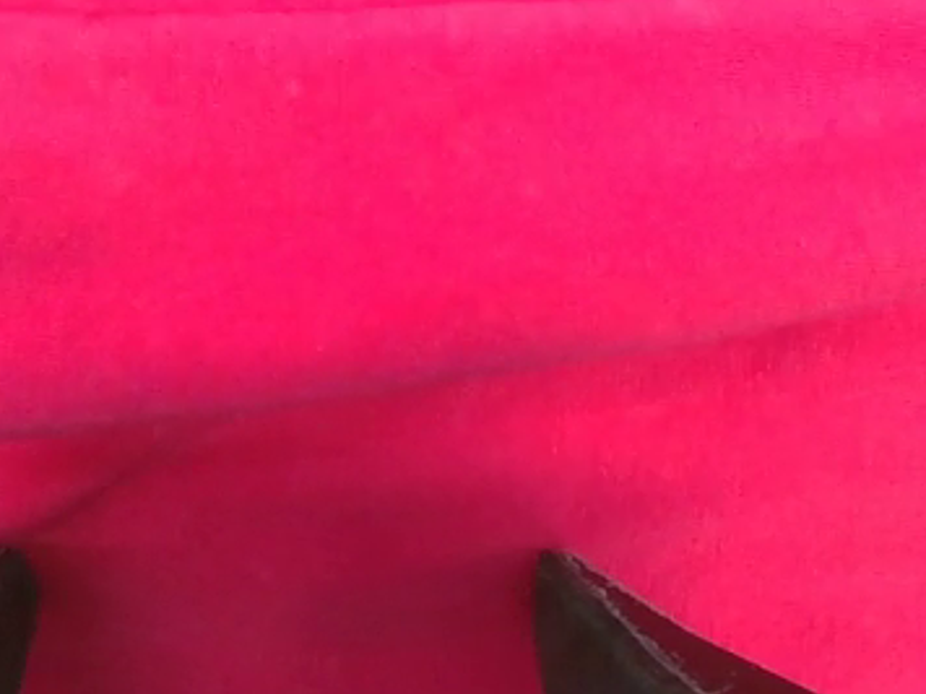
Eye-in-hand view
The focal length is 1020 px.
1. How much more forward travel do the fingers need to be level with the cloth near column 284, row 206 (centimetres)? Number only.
2.0
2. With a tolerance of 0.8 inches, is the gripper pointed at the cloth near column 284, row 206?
no
